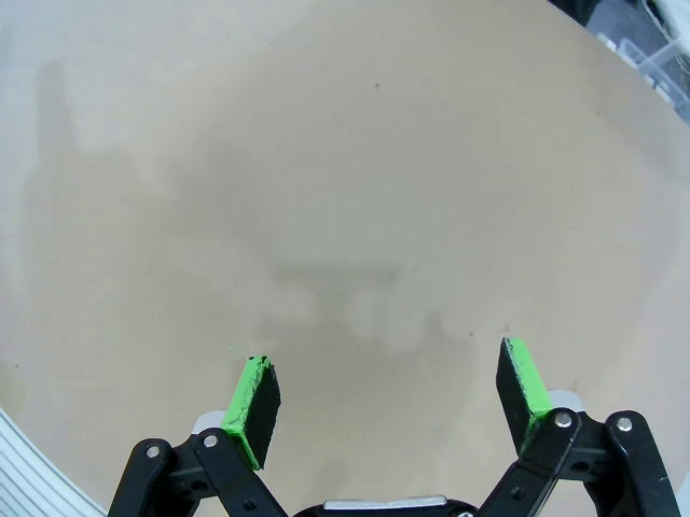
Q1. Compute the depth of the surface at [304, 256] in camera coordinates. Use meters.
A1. It's 0.248 m away.

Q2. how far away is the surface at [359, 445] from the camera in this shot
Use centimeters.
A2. It's about 23.8 cm away.

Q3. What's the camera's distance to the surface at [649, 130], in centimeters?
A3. That's 27.8 cm.

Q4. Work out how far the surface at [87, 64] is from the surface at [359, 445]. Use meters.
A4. About 0.374 m, straight-line.

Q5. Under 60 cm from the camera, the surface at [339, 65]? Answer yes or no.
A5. yes

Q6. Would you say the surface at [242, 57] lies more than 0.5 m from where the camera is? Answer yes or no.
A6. no

